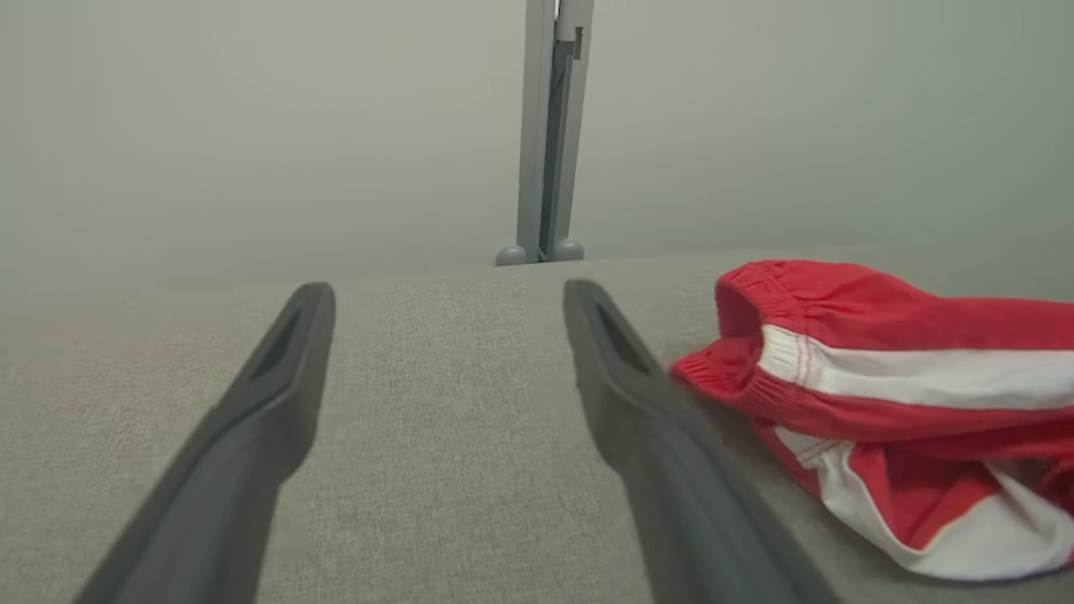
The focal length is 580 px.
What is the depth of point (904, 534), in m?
0.199
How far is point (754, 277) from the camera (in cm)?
26.8
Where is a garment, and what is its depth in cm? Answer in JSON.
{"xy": [983, 422], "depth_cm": 20.2}
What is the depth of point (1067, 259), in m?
0.440
